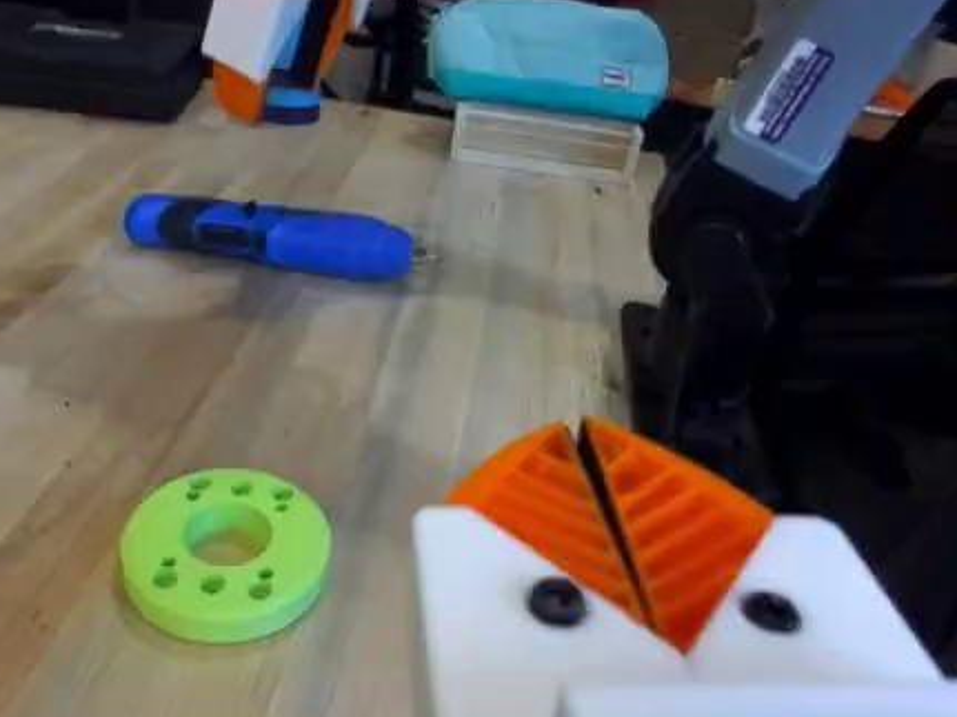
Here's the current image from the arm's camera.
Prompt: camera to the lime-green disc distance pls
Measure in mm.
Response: Roughly 360 mm

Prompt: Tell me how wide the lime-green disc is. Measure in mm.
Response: Roughly 86 mm

